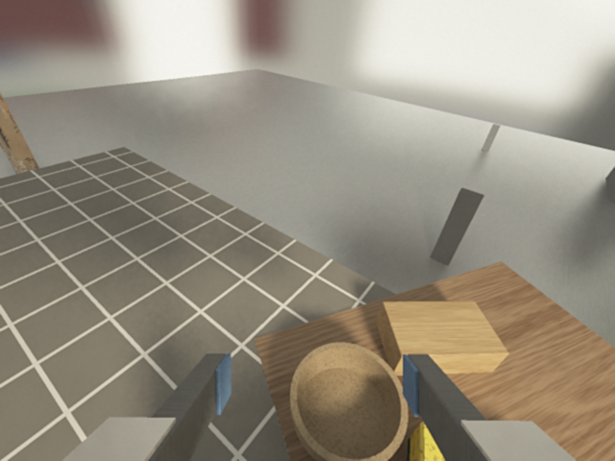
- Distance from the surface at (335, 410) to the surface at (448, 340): 11.0 cm
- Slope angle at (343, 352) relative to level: 86°
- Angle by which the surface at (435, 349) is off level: 0°
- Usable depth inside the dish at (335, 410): 2.5 cm
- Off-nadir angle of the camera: 53°
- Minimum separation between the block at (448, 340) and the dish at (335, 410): 1.5 cm
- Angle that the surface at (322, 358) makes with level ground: 84°
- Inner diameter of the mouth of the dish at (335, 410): 7.2 cm
